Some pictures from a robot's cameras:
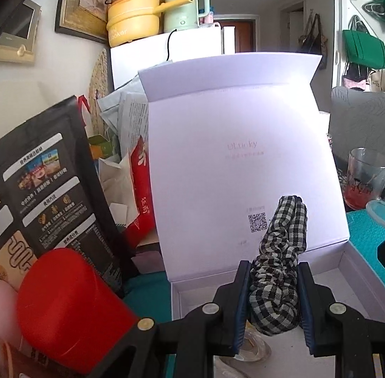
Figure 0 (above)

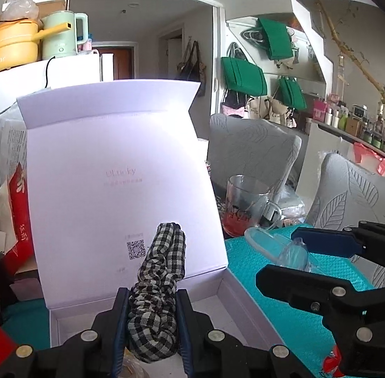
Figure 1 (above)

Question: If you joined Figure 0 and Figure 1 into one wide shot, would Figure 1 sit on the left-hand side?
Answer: No.

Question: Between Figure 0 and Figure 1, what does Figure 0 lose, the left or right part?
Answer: Right.

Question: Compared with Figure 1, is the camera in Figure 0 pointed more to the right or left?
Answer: Left.

